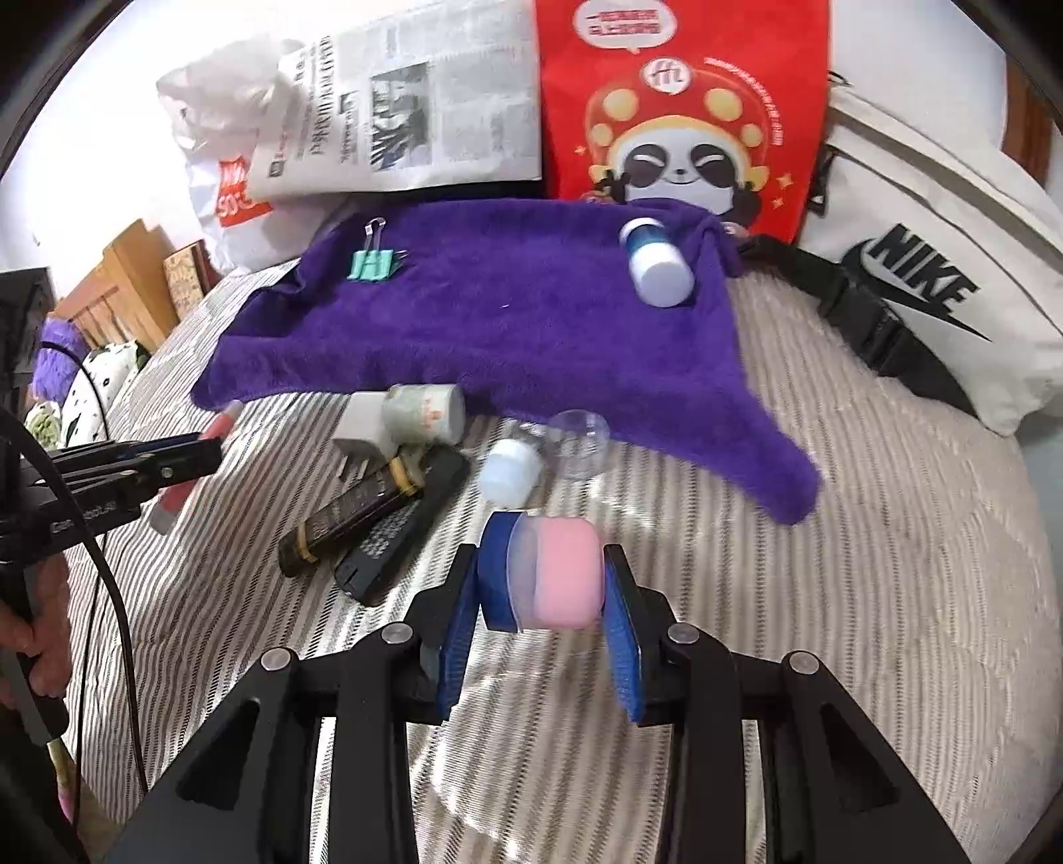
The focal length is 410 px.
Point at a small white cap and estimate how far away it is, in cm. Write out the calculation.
Position in the image: (511, 469)
Edge pixels: (494, 503), (525, 442)
Apparent span = √((525 - 494)² + (503 - 442)²) = 68 px
Real span ≈ 2.8 cm
Distance from the camera = focal length · real span / apparent span = 410 · 2.8 / 68 = 16.9 cm
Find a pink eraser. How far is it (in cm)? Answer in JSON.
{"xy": [570, 568], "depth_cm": 10.7}
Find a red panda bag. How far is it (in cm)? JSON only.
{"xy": [732, 142], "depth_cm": 22.5}
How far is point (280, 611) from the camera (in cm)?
14.8
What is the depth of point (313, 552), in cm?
15.4
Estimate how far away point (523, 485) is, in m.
0.167
